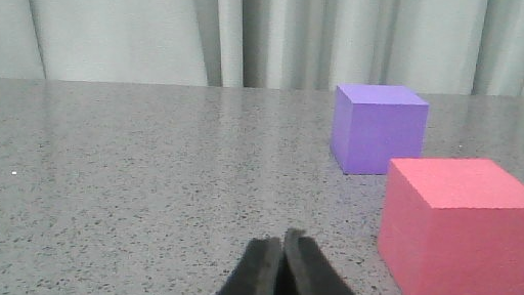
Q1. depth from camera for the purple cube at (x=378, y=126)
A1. 39.0 cm

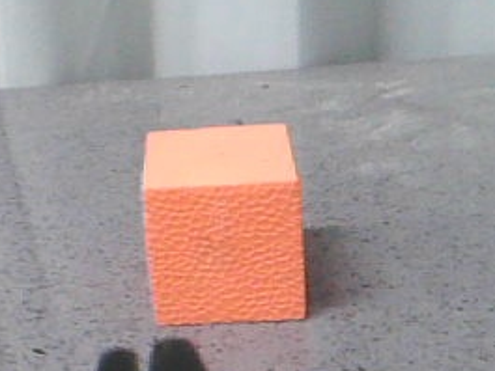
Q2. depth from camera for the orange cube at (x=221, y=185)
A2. 33.9 cm

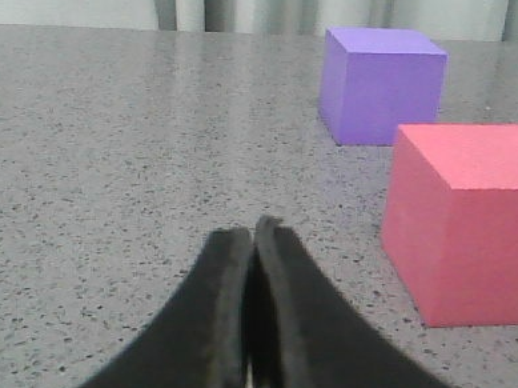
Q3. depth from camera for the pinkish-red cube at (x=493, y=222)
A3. 23.4 cm

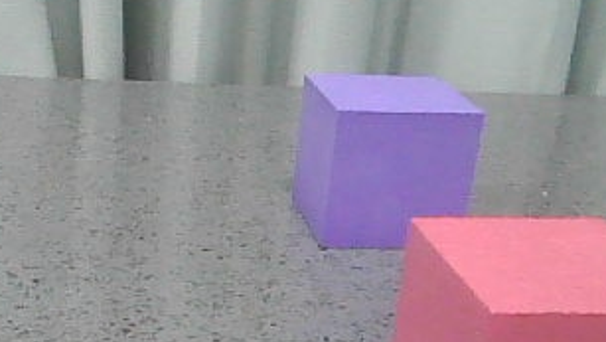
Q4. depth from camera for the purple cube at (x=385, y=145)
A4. 38.7 cm

